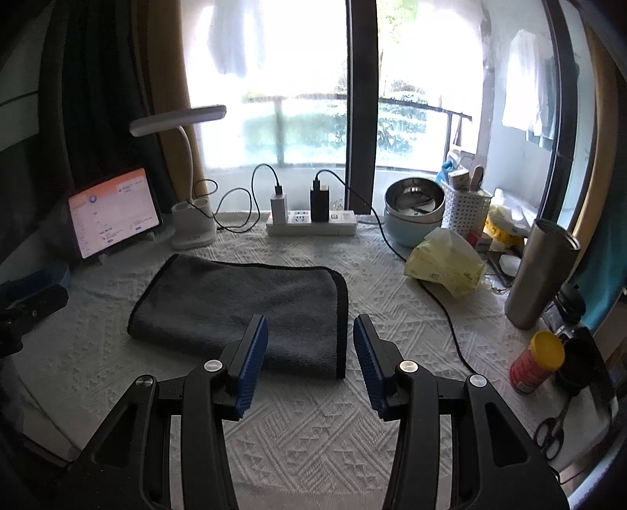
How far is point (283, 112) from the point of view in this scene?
1.826 ft

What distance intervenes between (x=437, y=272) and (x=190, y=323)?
0.351 metres

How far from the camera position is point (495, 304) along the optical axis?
0.300 metres

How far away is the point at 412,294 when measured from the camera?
0.343 m

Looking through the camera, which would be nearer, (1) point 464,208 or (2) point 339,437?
(2) point 339,437

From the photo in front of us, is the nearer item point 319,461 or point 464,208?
point 319,461

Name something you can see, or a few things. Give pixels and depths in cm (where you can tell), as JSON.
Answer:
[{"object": "power strip", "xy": [312, 228], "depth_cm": 49.5}, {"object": "steel tumbler", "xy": [539, 275]}, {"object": "black cable", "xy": [451, 326]}, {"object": "grey towel", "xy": [243, 298], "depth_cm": 33.5}, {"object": "desk lamp", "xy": [192, 232], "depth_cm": 49.3}, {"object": "tissue pack", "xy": [445, 267], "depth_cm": 31.3}]

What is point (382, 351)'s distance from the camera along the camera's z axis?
8.6cm

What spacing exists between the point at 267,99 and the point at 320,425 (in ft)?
2.231

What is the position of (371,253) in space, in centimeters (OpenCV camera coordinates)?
(11.5, -0.6, 44.1)

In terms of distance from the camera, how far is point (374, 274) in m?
0.387

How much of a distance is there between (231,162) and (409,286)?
55.8 centimetres

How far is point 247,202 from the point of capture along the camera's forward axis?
2.086 ft

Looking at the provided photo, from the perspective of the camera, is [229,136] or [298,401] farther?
[229,136]

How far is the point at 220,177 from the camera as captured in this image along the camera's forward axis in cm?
62.8

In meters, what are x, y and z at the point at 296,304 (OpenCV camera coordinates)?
(-0.019, 0.065, 0.325)

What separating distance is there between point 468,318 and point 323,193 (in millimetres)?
345

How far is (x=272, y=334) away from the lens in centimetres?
28.1
